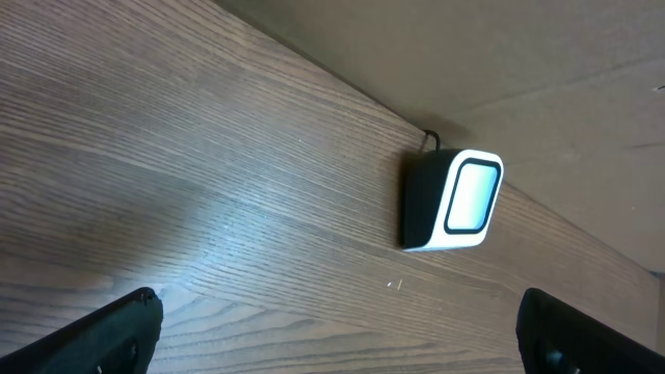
**Question:** Does pixel [441, 34] lie beyond 5.5 inches of the camera?
**Answer:** yes

**Question:** Work out how far pixel [134, 309] is from the camera's viewpoint. Answer in inches. Leave out the unit.
**Answer:** 3.3

**Question:** What distance separates pixel [134, 309] from pixel [643, 159]? Answer in inches. Leave out the unit.
**Answer:** 20.0

**Question:** Now determine: pixel [271, 77] or pixel [112, 294], which is farther from the camera?
**Answer:** pixel [271, 77]

**Question:** distance from camera to pixel [643, 159]? Answer in inches. Leave out the unit.
**Answer:** 15.1

**Question:** whats closer to the camera pixel [287, 99] or pixel [548, 329]
**Answer:** pixel [548, 329]

